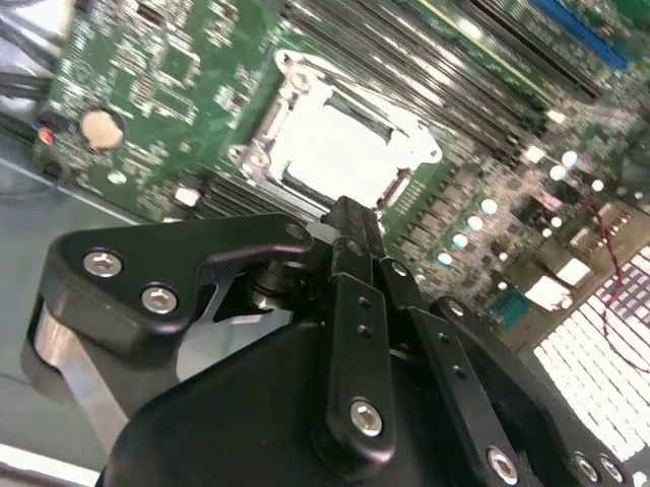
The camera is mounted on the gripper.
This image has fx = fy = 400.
Seen from the camera, of the spot at (133, 214) and the spot at (316, 392) the further one is the spot at (133, 214).
The camera sees the spot at (576, 45) at a depth of 20.4 centimeters.
By my estimate, the spot at (317, 411) is 6.5 centimeters from the camera.
